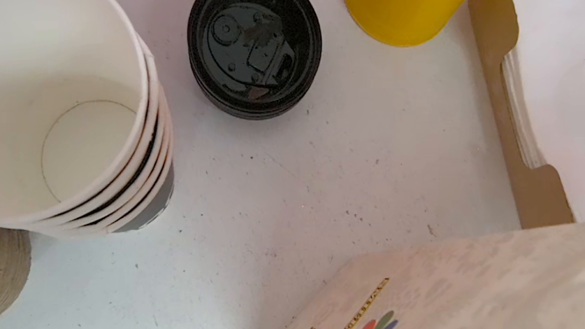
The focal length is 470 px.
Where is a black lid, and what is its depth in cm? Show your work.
Location: (256, 44)
Endpoints: (188, 43), (321, 43)
Size in pixels = 321 - 188 = 133 px
Real size ≈ 9.0 cm
Depth = focal length * real size / size in pixels = 470 * 9.0 / 133 = 31.8 cm
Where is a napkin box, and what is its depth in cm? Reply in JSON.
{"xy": [535, 184], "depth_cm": 33.8}
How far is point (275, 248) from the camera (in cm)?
33.4
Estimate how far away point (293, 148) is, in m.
0.35
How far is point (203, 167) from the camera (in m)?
0.34
